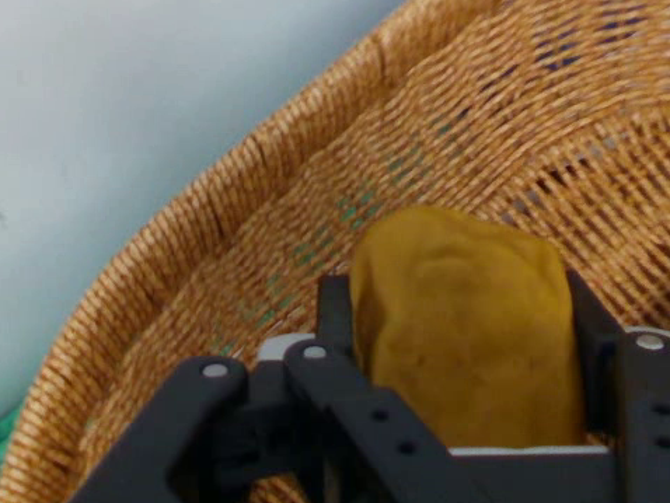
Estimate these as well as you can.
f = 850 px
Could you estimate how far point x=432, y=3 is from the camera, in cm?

24.9 centimetres

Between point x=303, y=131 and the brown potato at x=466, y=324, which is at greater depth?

Point x=303, y=131

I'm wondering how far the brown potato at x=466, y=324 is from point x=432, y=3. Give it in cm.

12.1 centimetres

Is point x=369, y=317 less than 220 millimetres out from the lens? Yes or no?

Yes

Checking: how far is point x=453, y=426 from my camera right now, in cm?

15.8 centimetres

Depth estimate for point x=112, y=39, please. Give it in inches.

14.7 inches

